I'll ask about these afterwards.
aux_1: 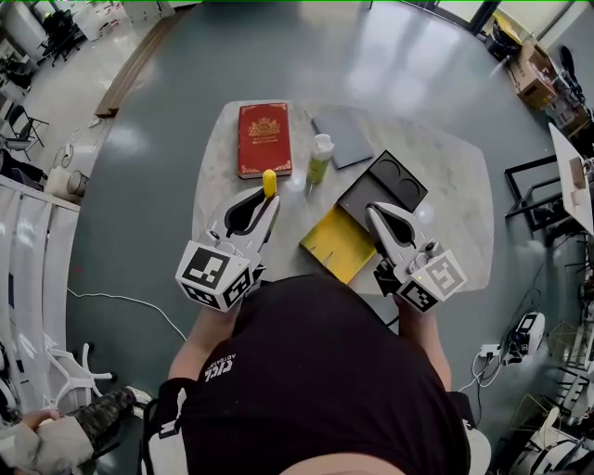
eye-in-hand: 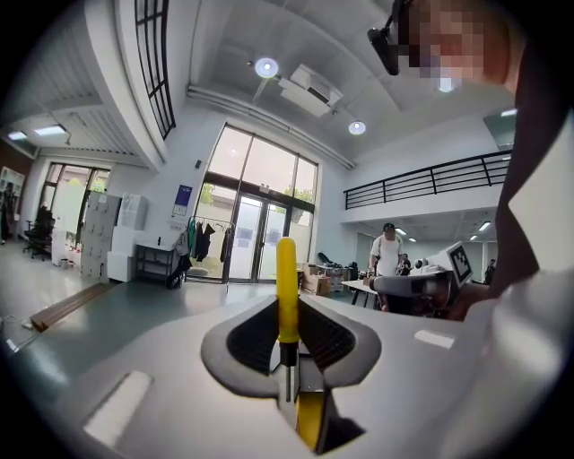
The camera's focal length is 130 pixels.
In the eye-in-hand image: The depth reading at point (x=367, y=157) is four hundred nineteen centimetres.
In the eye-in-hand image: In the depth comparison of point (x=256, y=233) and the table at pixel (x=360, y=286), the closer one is the table at pixel (x=360, y=286).
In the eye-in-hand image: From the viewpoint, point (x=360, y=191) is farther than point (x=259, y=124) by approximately eighty-nine centimetres.
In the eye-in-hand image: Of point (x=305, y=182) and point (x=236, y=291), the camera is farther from point (x=305, y=182).
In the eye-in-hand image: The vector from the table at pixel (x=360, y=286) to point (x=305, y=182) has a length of three hundred seventy-five centimetres.
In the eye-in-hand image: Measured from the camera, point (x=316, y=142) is four hundred five centimetres away.
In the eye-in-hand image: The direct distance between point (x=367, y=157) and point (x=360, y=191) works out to one hundred thirty-five centimetres.
